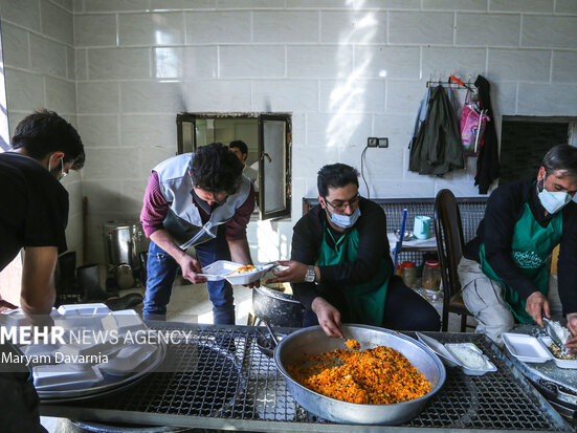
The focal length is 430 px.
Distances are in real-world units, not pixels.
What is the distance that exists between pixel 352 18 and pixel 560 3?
1.97 meters

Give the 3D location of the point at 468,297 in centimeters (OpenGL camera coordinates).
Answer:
(89, -40, -213)

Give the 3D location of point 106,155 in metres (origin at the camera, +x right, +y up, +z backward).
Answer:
(-1.83, 0.61, -4.33)

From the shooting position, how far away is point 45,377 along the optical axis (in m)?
1.07

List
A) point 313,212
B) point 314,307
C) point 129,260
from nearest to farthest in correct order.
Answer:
point 314,307
point 313,212
point 129,260

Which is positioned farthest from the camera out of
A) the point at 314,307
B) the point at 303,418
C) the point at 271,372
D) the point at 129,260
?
the point at 129,260

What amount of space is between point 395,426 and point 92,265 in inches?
129

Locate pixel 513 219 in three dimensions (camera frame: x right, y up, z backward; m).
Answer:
(1.05, -0.01, -2.01)

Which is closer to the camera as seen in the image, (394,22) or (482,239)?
(482,239)

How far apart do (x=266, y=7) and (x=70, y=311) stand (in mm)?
3532

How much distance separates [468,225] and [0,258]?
389cm

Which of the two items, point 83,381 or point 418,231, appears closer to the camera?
point 83,381

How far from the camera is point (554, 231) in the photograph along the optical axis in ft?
6.49

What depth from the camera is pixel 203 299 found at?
3.77 meters

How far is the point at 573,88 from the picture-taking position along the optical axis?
417cm

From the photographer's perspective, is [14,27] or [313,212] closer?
[313,212]

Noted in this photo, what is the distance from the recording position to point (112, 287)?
3.92 meters

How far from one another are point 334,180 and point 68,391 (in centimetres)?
123

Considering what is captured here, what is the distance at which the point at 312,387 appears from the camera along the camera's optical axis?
1.11 meters

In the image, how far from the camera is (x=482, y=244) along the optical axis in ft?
7.33

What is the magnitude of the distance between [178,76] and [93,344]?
3.48 metres

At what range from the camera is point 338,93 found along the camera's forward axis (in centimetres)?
417

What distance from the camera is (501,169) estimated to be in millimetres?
5669
